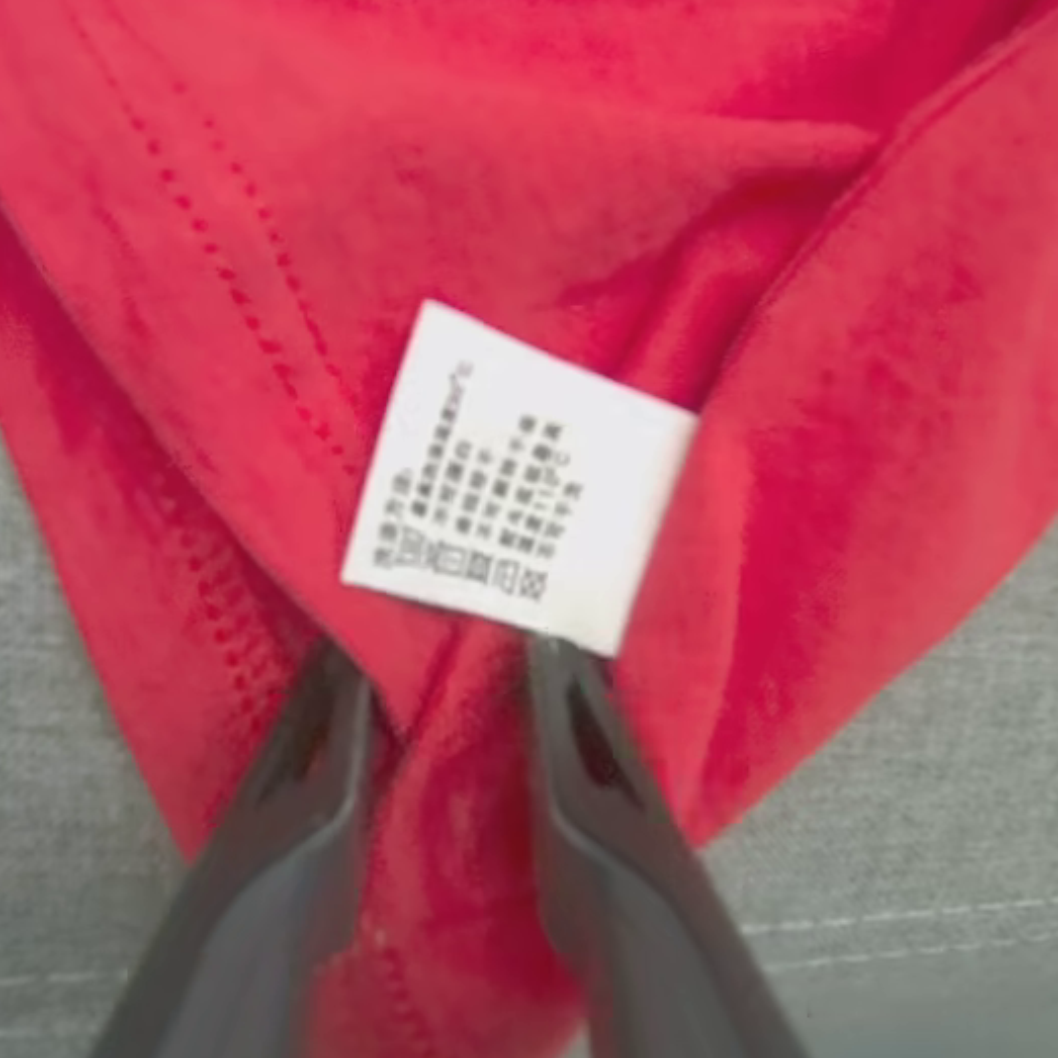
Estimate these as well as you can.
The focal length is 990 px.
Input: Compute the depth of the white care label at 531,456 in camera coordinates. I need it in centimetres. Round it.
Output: About 10 centimetres
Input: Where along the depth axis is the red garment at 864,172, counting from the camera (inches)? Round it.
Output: About 4 inches
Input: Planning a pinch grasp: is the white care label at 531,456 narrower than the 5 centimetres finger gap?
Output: Yep
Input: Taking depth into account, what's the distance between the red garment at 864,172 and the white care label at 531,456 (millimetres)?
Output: About 47 millimetres
